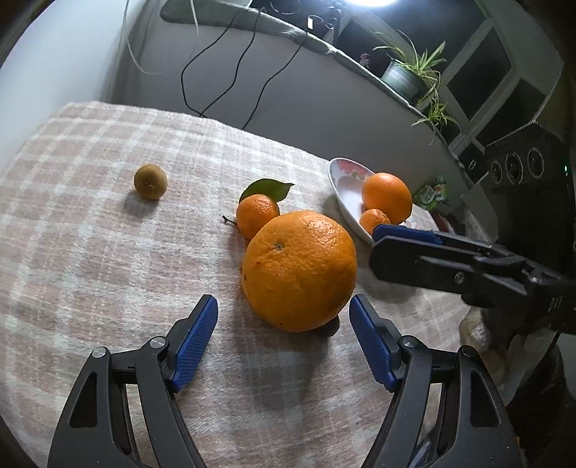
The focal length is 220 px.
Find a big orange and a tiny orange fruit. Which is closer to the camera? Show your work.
Big orange: pixel (298, 267), depth ≈ 10.7 cm
Tiny orange fruit: pixel (259, 208), depth ≈ 15.7 cm
Compare the depths: 10.7 < 15.7
Closer: big orange
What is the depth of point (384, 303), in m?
0.21
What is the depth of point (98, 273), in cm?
10.2
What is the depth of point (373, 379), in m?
0.15
